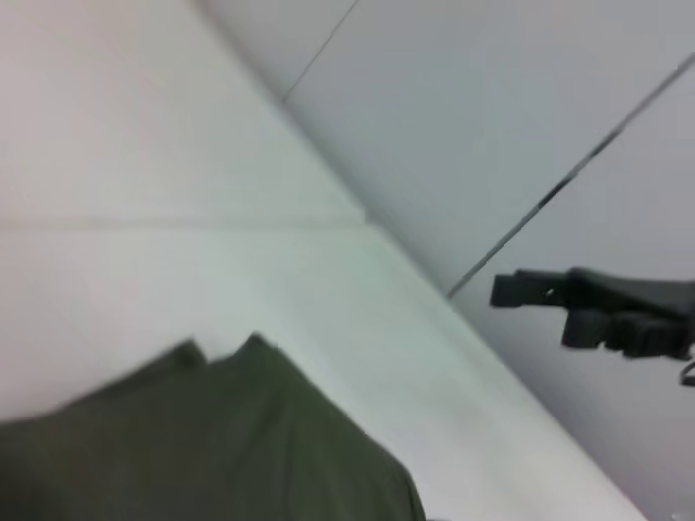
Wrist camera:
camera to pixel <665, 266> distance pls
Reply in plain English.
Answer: Close to 764 millimeters.
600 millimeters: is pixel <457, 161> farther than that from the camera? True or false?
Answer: True
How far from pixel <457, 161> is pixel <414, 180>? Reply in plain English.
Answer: Somewhere around 64 millimeters.
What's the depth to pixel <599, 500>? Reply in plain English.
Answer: About 718 millimeters.
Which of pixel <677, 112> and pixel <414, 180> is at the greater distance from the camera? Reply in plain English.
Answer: Pixel <414, 180>, it's more distant.
